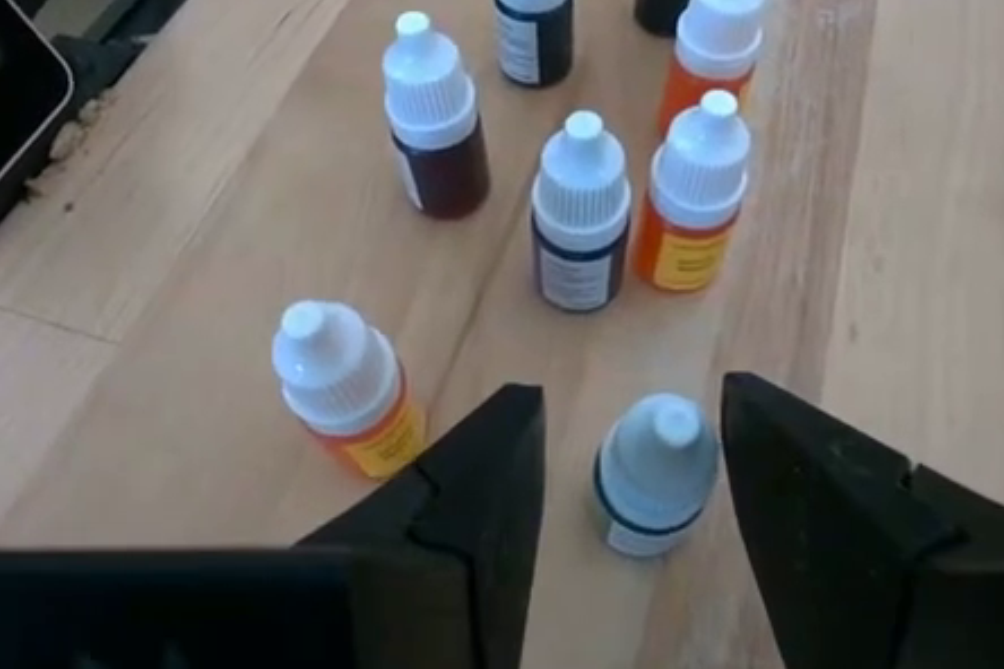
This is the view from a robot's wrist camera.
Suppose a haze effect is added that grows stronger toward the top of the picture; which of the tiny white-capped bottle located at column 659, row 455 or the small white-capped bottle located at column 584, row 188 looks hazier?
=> The small white-capped bottle
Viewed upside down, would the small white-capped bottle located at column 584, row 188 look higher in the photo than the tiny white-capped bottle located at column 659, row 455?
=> No
